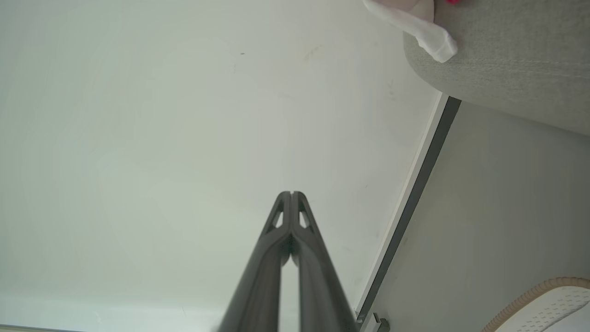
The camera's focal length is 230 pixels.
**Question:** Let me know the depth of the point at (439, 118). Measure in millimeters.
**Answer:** roughly 602 millimeters

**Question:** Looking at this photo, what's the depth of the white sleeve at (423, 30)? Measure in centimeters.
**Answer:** roughly 19.9 centimeters

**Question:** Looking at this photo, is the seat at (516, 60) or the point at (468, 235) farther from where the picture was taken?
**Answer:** the point at (468, 235)

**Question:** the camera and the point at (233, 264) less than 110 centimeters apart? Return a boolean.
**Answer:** true

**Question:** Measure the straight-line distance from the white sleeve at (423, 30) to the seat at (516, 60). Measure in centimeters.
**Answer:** roughly 7.9 centimeters

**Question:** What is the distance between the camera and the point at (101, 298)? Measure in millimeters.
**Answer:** roughly 903 millimeters

